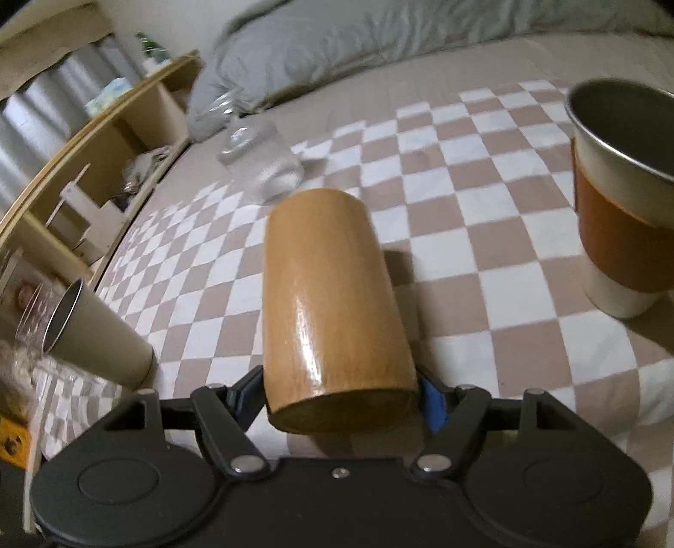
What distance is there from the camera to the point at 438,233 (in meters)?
0.207

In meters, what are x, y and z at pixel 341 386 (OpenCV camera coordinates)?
(0.002, 0.037, 0.099)

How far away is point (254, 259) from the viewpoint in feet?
0.926

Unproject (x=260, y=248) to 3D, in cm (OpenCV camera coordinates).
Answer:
(-7.1, -2.4, 29.0)

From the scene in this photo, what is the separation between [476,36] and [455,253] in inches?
32.51

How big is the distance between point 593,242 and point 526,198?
0.316 ft

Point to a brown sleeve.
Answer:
[622, 242]

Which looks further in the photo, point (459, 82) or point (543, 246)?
point (459, 82)

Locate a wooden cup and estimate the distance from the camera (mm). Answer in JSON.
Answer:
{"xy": [332, 305], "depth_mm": 118}

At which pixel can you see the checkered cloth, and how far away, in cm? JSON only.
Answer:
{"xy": [465, 219], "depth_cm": 20.4}

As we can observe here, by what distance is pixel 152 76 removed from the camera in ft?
2.688

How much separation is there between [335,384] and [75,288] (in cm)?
29.0

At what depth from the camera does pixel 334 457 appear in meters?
0.151

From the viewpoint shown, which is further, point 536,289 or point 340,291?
point 536,289

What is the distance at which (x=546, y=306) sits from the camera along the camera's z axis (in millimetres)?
144

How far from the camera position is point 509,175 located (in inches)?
8.21

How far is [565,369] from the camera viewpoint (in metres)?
0.122

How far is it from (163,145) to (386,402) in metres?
1.312

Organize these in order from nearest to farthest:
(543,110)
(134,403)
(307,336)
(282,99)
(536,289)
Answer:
(134,403)
(307,336)
(536,289)
(543,110)
(282,99)

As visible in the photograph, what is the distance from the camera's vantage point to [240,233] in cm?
32.3
